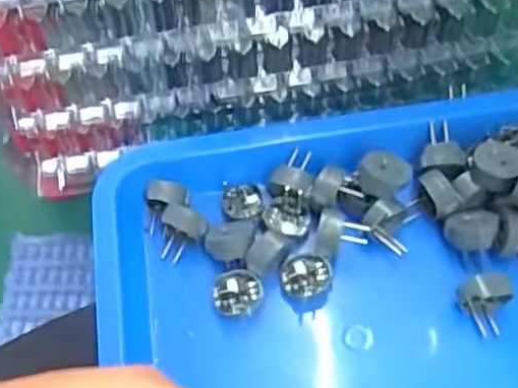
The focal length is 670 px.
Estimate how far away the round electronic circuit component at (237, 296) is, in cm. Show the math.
Edge pixels: (211, 292), (264, 292)
Real size ~ 2.9 cm
Size in pixels = 264 - 211 = 53 px
Distance from the camera = focal length * real size / size in pixels = 670 * 2.9 / 53 = 36.7 cm
